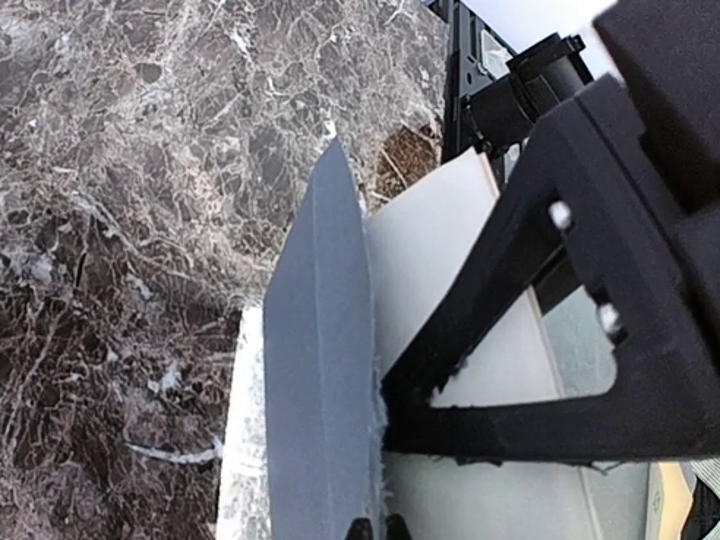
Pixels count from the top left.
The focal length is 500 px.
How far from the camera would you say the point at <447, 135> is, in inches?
17.3 inches
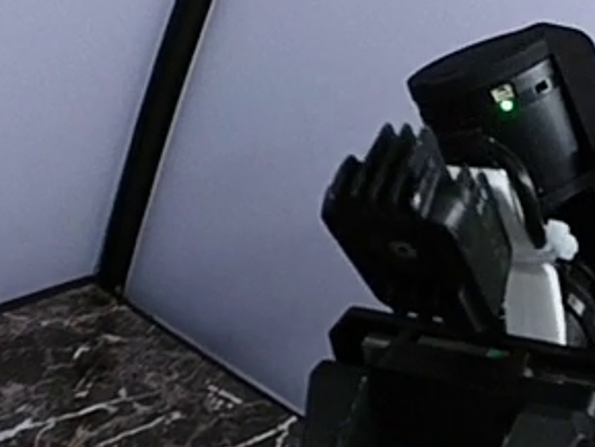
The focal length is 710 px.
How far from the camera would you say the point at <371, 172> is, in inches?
6.4 inches
